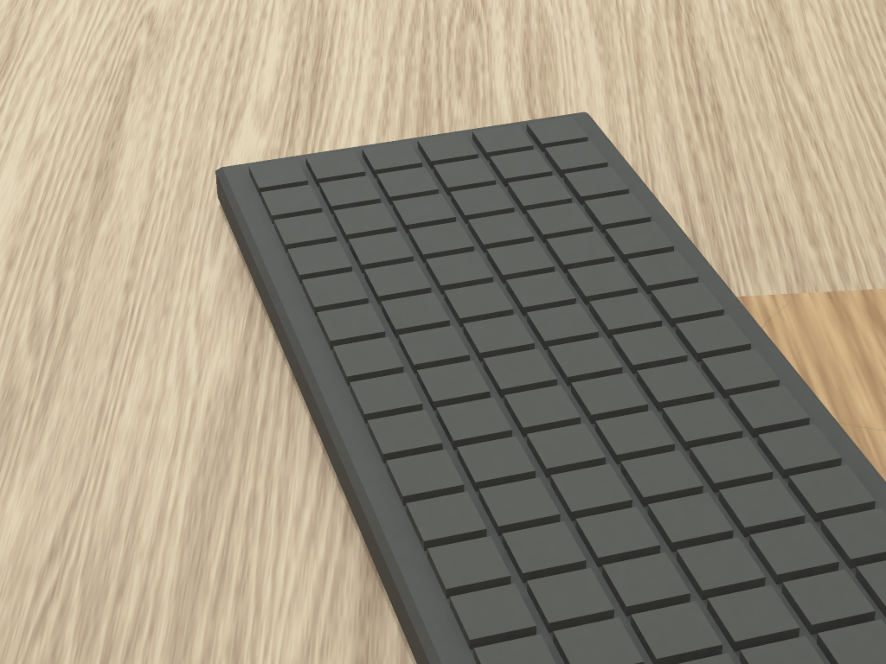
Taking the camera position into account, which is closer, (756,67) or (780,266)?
(780,266)

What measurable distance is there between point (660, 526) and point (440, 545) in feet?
0.178

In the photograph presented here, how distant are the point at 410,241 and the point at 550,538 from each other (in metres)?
0.155

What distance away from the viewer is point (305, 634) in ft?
1.630

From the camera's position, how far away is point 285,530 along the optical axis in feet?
1.744

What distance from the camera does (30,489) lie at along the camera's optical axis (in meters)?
0.549

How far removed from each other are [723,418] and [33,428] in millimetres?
191

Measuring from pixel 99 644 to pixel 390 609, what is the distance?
0.232 feet

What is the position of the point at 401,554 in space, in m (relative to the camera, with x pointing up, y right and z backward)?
(-0.054, -0.010, -0.499)

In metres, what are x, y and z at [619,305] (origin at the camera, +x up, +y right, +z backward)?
(0.008, 0.050, -0.589)

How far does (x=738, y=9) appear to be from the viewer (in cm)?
80.6

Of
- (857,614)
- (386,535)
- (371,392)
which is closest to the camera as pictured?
(857,614)

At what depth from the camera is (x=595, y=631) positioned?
0.469 metres

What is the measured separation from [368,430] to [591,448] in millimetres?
60

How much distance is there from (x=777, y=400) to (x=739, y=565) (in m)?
0.071

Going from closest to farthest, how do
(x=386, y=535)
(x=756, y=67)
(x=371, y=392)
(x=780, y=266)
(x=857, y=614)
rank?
(x=857, y=614) → (x=386, y=535) → (x=371, y=392) → (x=780, y=266) → (x=756, y=67)

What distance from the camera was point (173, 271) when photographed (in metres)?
0.644

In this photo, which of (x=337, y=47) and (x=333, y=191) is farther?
(x=337, y=47)

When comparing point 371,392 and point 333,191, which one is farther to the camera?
point 333,191

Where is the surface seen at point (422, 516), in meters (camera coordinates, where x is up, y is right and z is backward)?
(-0.046, -0.005, -0.507)

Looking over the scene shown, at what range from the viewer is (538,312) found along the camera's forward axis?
586 millimetres

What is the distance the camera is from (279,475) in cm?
55.2

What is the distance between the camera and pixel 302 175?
25.96 inches
